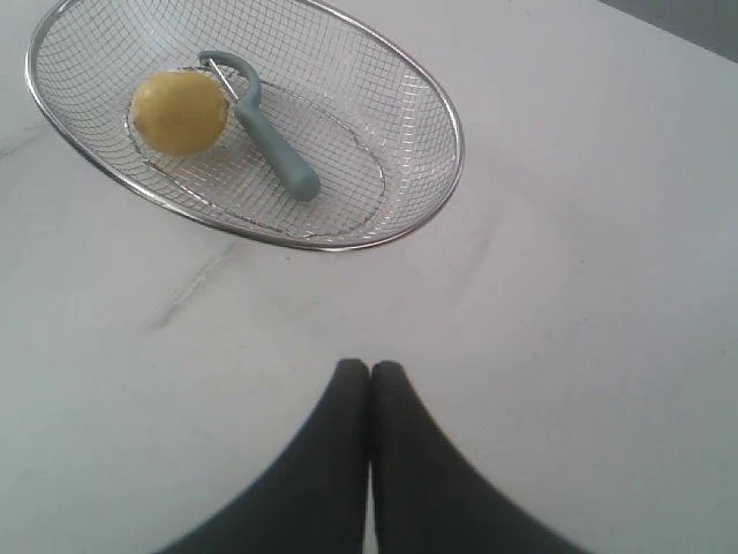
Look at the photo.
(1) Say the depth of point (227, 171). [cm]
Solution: Somewhere near 44.5 centimeters.
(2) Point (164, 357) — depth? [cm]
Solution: About 36.4 centimeters from the camera.
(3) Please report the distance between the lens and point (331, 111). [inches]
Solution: Close to 19.4 inches.
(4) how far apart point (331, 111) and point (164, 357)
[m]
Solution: Estimated: 0.249 meters.
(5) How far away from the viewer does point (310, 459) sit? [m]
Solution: Maybe 0.080 meters.
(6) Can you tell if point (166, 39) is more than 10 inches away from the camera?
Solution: Yep
